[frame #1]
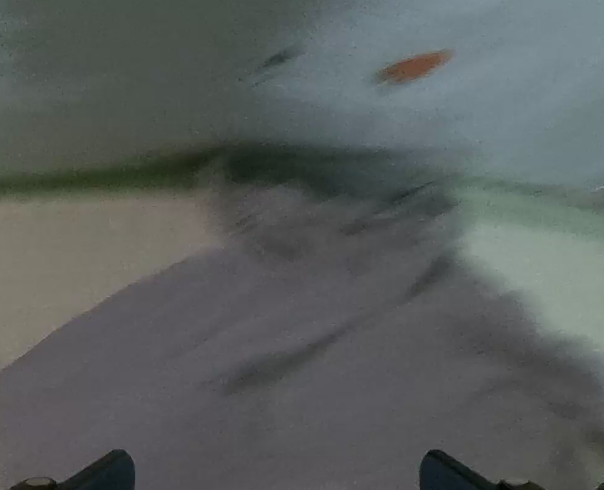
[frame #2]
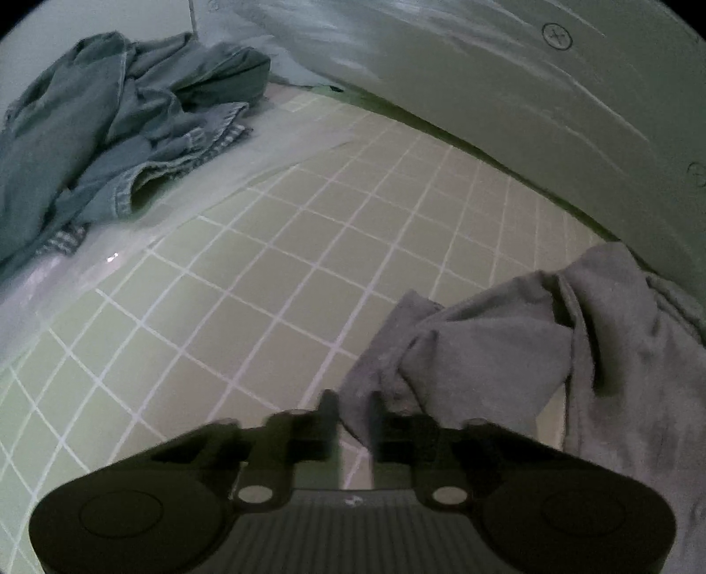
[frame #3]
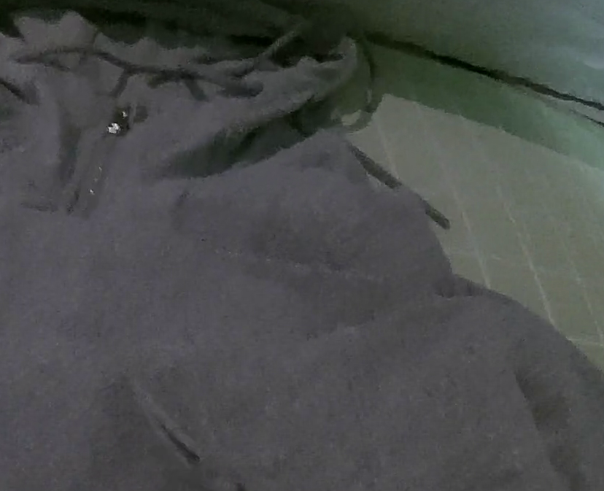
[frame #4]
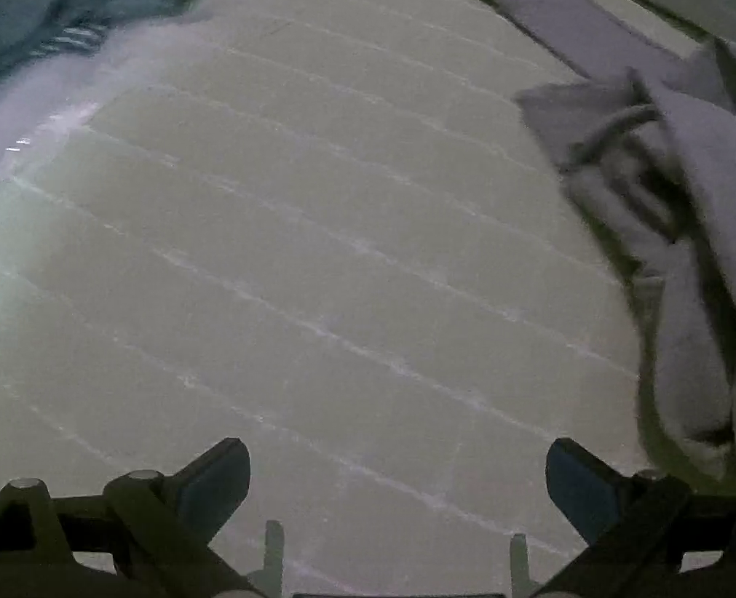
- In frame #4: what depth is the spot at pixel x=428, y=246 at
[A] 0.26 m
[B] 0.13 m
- A
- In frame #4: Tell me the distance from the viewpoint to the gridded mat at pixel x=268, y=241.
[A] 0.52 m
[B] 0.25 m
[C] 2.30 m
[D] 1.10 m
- B
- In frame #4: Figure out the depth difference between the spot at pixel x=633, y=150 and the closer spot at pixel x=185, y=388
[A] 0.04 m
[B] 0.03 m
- A
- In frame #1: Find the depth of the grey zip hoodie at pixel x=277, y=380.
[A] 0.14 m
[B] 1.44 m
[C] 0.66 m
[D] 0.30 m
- D
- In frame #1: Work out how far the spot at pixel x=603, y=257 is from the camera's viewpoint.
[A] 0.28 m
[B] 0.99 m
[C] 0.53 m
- C
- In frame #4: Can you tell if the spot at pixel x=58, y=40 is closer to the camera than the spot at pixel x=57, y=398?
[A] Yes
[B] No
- B
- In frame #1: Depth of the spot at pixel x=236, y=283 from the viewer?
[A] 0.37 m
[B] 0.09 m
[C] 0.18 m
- A
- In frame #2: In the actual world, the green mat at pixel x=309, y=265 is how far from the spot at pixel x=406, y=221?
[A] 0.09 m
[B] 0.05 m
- A
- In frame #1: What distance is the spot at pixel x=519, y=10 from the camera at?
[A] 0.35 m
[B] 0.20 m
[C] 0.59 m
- A
